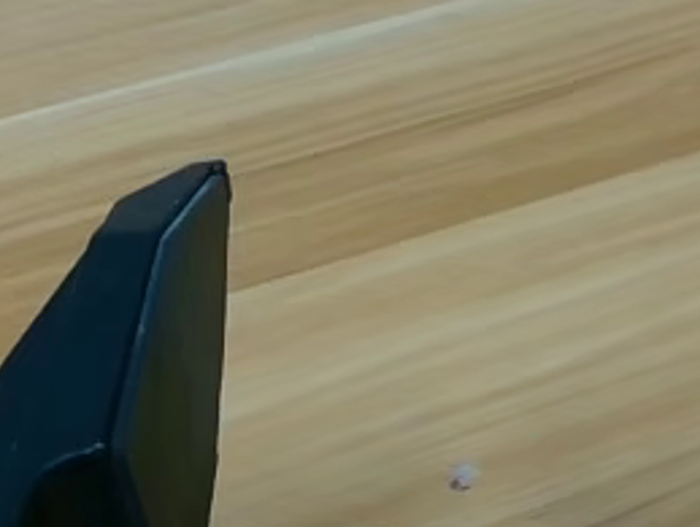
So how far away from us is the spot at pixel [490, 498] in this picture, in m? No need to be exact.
Somewhere near 0.22 metres.

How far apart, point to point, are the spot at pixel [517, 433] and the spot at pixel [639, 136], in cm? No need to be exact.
Straight line: 10 centimetres.

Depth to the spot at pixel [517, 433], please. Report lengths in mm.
That's 231 millimetres.

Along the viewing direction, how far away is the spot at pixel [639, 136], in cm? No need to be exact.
The camera is 28 centimetres from the spot at pixel [639, 136].

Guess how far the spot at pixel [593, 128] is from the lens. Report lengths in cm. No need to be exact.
That's 29 centimetres.

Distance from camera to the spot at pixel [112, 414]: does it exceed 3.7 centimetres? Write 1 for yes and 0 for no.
1

